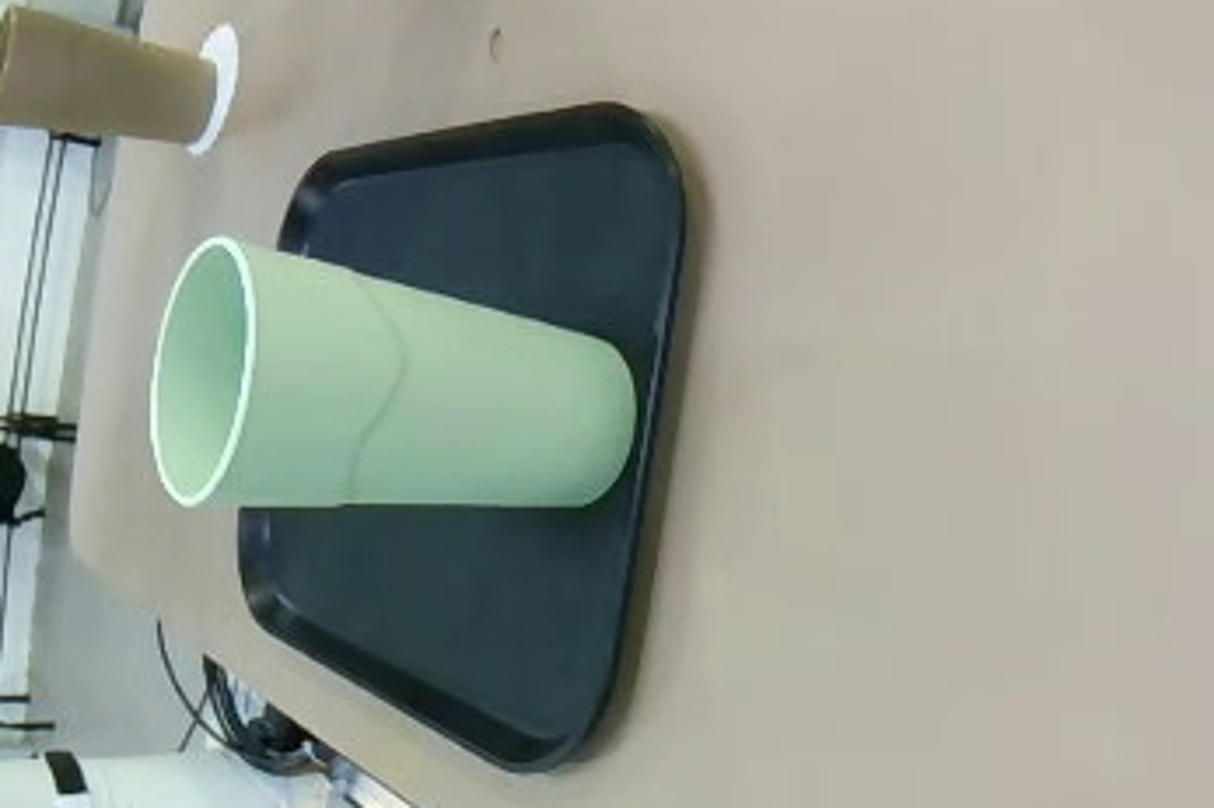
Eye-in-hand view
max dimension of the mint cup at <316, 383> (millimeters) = 170
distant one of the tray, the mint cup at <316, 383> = tray
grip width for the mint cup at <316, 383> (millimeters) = 72
